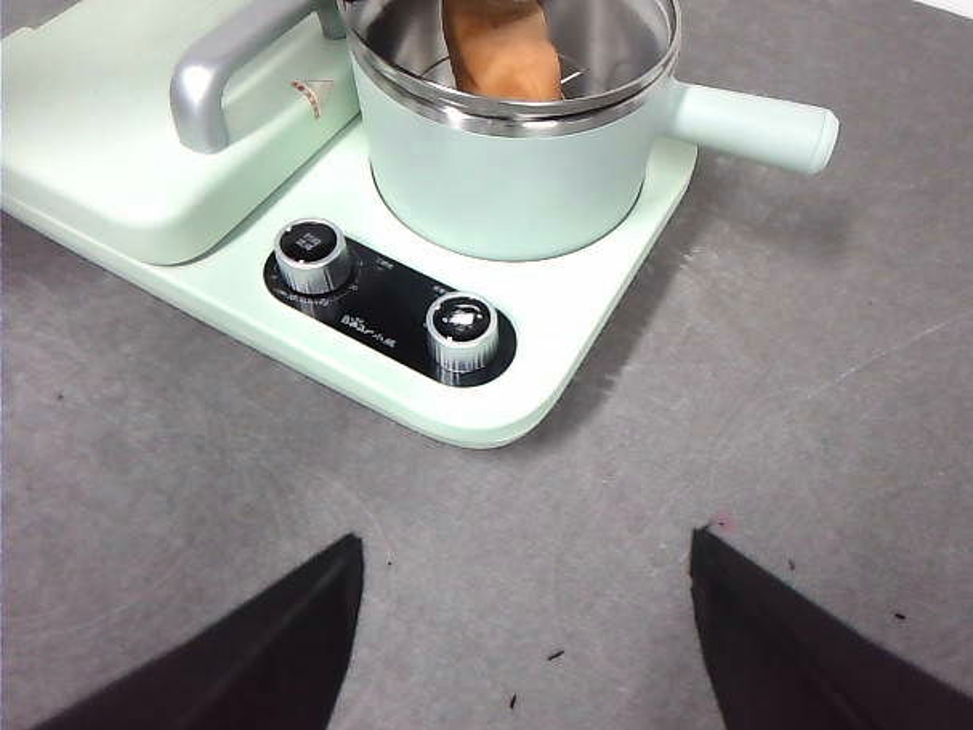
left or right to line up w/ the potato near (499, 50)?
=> Left
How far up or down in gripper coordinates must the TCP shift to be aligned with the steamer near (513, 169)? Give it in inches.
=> Up by 1.7 inches
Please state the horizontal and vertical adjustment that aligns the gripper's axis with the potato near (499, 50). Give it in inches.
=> Left by 0.5 inches; up by 3.7 inches
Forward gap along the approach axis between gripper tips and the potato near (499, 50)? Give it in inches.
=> 10.3 inches
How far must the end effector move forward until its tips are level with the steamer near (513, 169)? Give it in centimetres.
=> 22.9 centimetres
